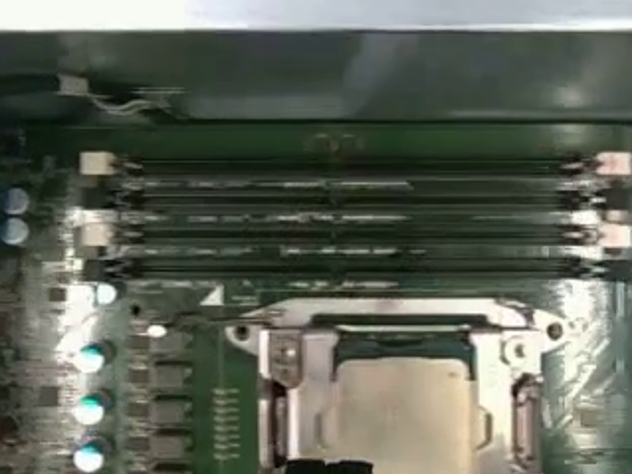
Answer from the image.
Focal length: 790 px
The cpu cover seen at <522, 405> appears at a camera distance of 24 centimeters.
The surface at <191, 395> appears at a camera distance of 24 centimeters.
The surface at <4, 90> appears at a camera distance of 18 centimeters.
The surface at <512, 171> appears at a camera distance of 24 centimeters.
